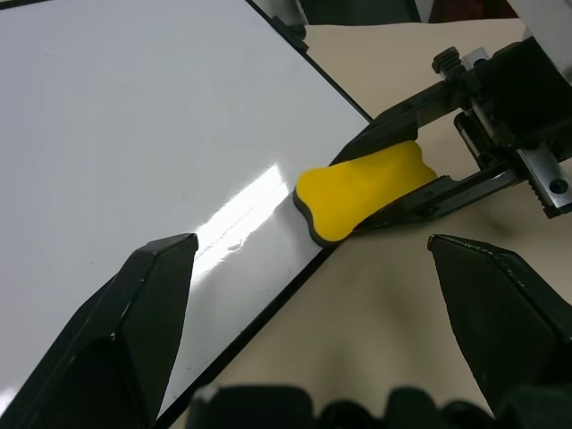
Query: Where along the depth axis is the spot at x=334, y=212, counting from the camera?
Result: 16.6 centimetres
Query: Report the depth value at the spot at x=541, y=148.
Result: 14.0 centimetres
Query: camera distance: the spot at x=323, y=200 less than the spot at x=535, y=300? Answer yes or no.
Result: No
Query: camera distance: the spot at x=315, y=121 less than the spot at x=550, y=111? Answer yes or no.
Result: No
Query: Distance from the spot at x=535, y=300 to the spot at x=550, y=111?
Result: 10.6 centimetres
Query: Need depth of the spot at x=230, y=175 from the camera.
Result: 16.9 centimetres
